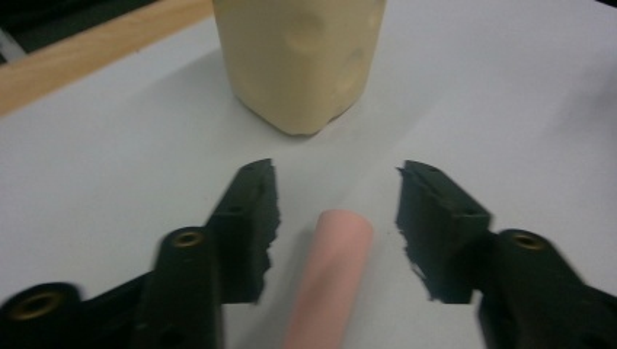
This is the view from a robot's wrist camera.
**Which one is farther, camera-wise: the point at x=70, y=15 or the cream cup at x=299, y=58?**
point at x=70, y=15

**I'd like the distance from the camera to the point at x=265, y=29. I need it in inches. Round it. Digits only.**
6

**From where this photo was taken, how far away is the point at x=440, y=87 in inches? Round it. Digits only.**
10

